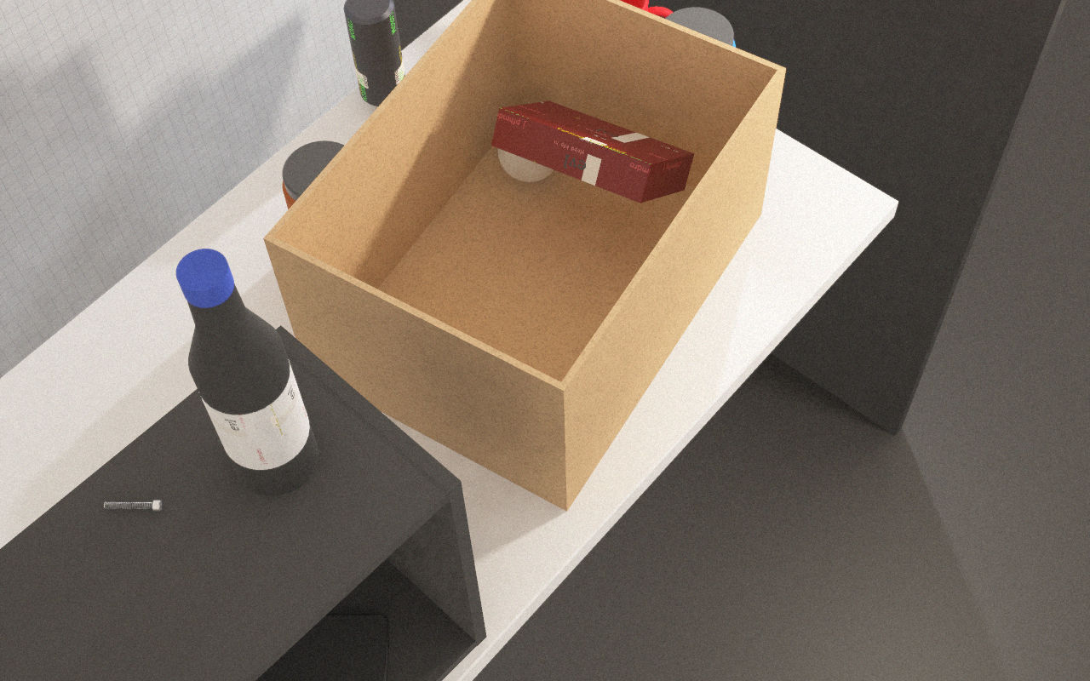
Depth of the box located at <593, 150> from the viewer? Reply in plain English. The camera is 1.33 m from the box located at <593, 150>.
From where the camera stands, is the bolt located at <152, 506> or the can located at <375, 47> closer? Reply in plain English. The bolt is closer.
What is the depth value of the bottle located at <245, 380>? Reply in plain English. Somewhere near 0.87 m.
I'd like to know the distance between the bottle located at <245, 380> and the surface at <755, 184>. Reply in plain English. Roughly 0.69 m.
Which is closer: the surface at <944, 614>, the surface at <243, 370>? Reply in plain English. The surface at <243, 370>, I think.
